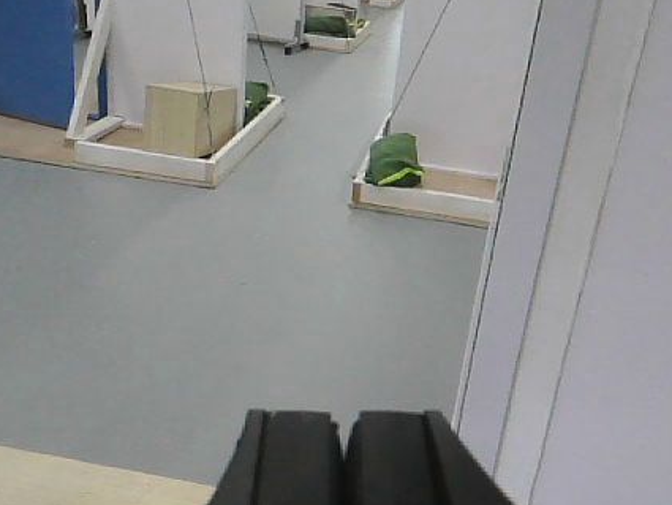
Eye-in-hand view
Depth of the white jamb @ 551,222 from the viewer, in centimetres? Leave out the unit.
53.3

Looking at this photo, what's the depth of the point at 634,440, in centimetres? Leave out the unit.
57.6

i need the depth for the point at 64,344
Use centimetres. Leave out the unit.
185.4

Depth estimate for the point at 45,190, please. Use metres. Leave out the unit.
2.747

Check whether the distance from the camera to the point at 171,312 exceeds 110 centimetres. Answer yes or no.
yes

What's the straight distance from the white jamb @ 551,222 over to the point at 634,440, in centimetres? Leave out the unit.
18.1

